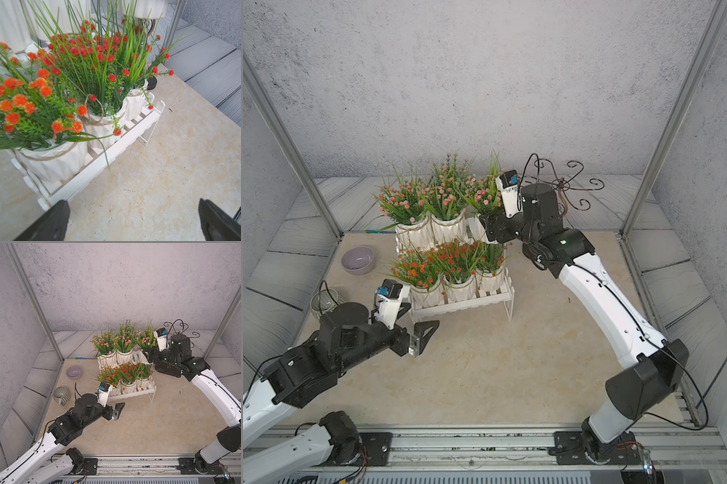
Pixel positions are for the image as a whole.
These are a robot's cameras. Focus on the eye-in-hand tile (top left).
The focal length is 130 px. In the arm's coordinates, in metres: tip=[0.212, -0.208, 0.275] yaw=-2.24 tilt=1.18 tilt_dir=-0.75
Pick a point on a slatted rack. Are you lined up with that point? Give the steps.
Slatted rack: at (121, 146)
Where the gripper would land if lowered straight down: (106, 234)
Gap right in the image ~ 0.008 m
Gap up in the image ~ 0.121 m
Image right, in the arm's axes = (cos(yaw), sin(yaw)) = (cos(-2.24), sin(-2.24)) = (-0.620, -0.784)
Image up, in the arm's axes = (-sin(yaw), cos(yaw)) = (0.784, -0.620)
Move = gap right * image right + gap up * image up = 0.008 * (-0.620, -0.784) + 0.121 * (0.784, -0.620) = (0.090, -0.081) m
New position = tip + move = (0.212, -0.208) + (0.090, -0.081) = (0.302, -0.289) m
Distance to move = sqrt(0.090**2 + (-0.081)**2) = 0.121 m
Lined up (within 0.02 m)? 0.121 >= 0.02, so no
